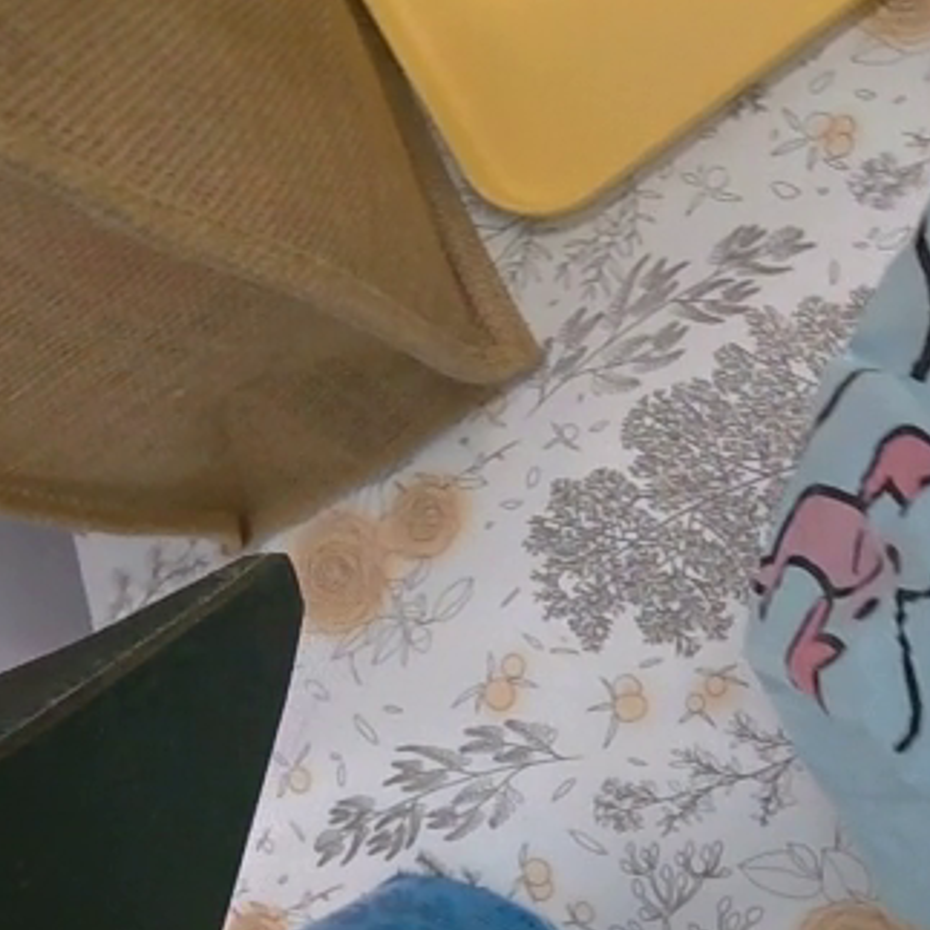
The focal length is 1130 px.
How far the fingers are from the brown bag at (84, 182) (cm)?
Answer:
14.1 cm.
